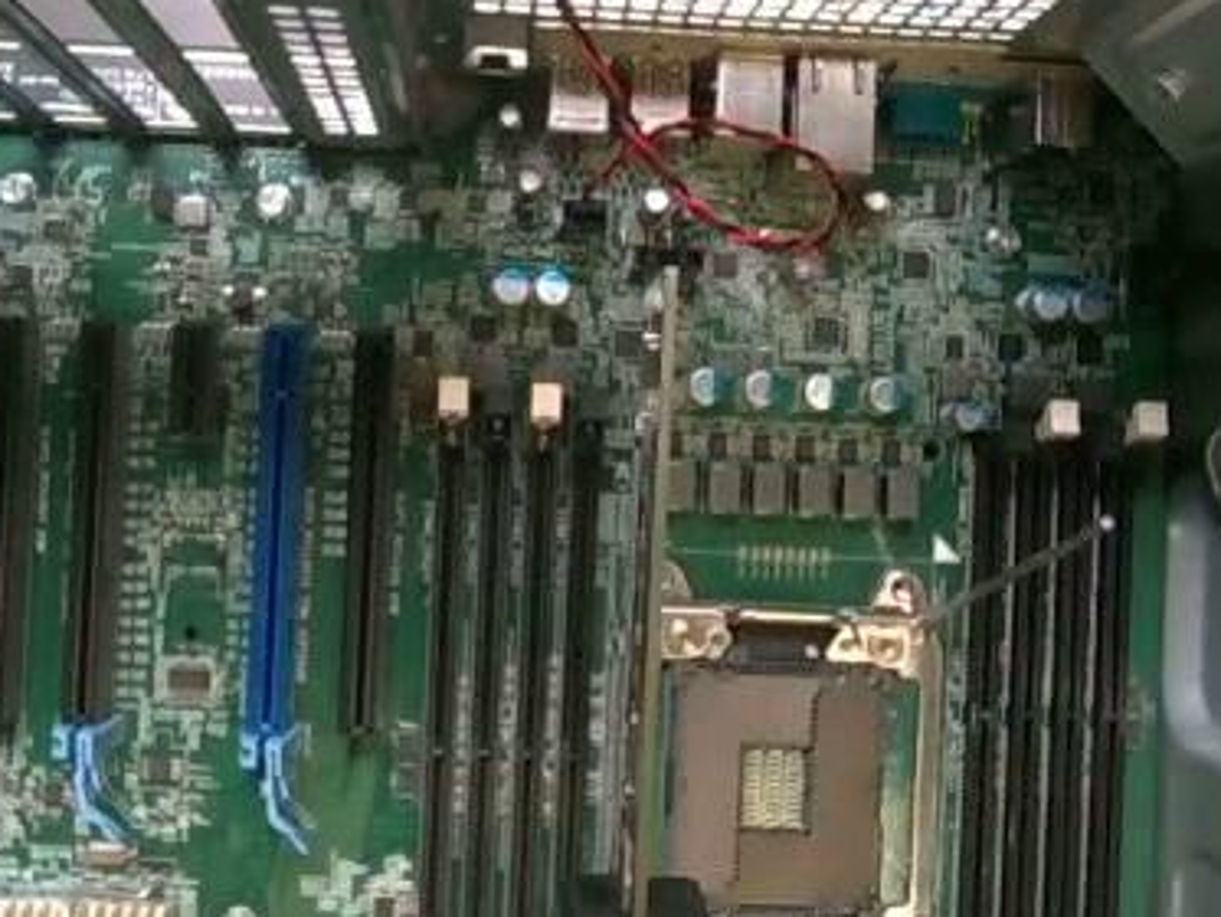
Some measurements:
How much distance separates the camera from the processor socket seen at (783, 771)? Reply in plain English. Looking through the camera, the processor socket seen at (783, 771) is about 298 mm away.
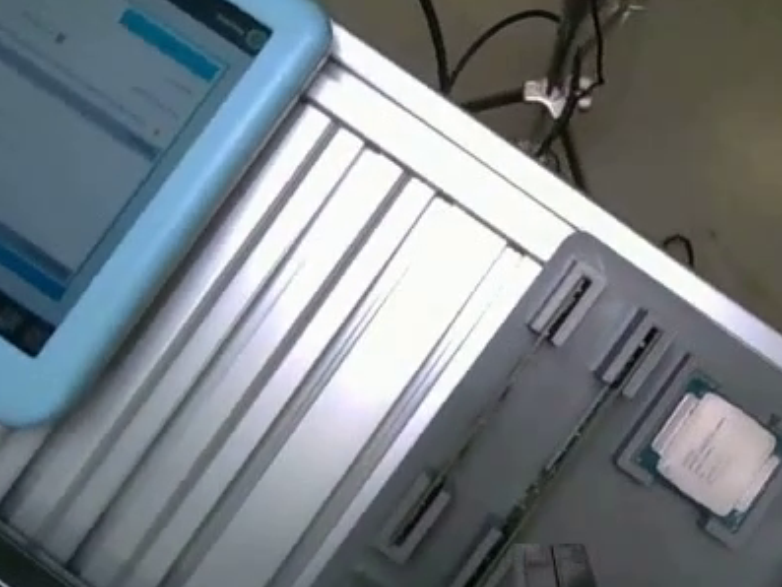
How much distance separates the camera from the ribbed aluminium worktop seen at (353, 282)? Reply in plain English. Looking through the camera, the ribbed aluminium worktop seen at (353, 282) is about 351 mm away.
